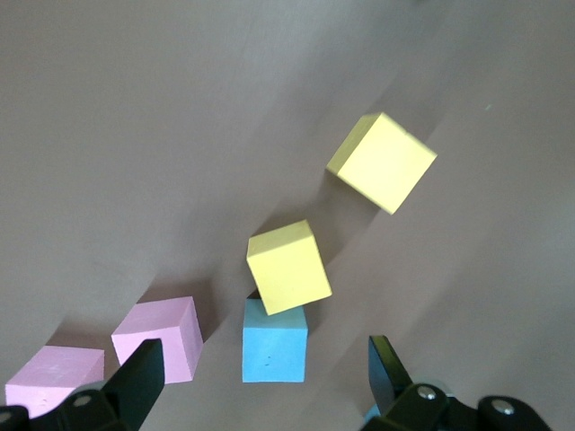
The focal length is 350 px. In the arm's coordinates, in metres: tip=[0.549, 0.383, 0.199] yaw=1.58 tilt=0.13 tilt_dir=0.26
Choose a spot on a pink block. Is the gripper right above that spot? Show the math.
Pink block: pixel (168, 319)
Where the gripper would land: (269, 242)
Error right in the picture: about -0.098 m
Error up in the picture: about -0.075 m
Picture right, in the arm's axes = (cos(yaw), sin(yaw)) = (cos(1.58), sin(1.58)) = (-0.009, 1.000)
Picture up, in the arm's axes = (-sin(yaw), cos(yaw)) = (-1.000, -0.009)
Move = error right * picture right + error up * picture up = -0.098 * (-0.009, 1.000) + (-0.075) * (-1.000, -0.009) = (0.076, -0.097) m
Goal = tip + move = (0.549, 0.383) + (0.076, -0.097) = (0.625, 0.286) m
Length of the move = sqrt(0.076^2 + (-0.097)^2) = 0.123 m
Lined up (within 0.02 m)? 0.123 >= 0.02, so no
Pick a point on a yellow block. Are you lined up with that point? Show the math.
Yellow block: pixel (380, 159)
Where the gripper would land: (269, 242)
Error right in the picture: about 0.094 m
Error up in the picture: about 0.073 m
Picture right, in the arm's axes = (cos(yaw), sin(yaw)) = (cos(1.58), sin(1.58)) = (-0.009, 1.000)
Picture up, in the arm's axes = (-sin(yaw), cos(yaw)) = (-1.000, -0.009)
Move = error right * picture right + error up * picture up = 0.094 * (-0.009, 1.000) + 0.073 * (-1.000, -0.009) = (-0.074, 0.093) m
Goal = tip + move = (0.549, 0.383) + (-0.074, 0.093) = (0.475, 0.476) m
Length of the move = sqrt((-0.074)^2 + 0.093^2) = 0.119 m
Lined up (within 0.02 m)? 0.119 >= 0.02, so no
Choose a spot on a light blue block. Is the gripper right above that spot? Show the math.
Light blue block: pixel (276, 337)
Where the gripper would land: (269, 242)
Error right in the picture: about 0.004 m
Error up in the picture: about -0.086 m
Picture right, in the arm's axes = (cos(yaw), sin(yaw)) = (cos(1.58), sin(1.58)) = (-0.009, 1.000)
Picture up, in the arm's axes = (-sin(yaw), cos(yaw)) = (-1.000, -0.009)
Move = error right * picture right + error up * picture up = 0.004 * (-0.009, 1.000) + (-0.086) * (-1.000, -0.009) = (0.086, 0.005) m
Goal = tip + move = (0.549, 0.383) + (0.086, 0.005) = (0.635, 0.388) m
Length of the move = sqrt(0.086^2 + 0.005^2) = 0.086 m
Lined up (within 0.02 m)? 0.086 >= 0.02, so no
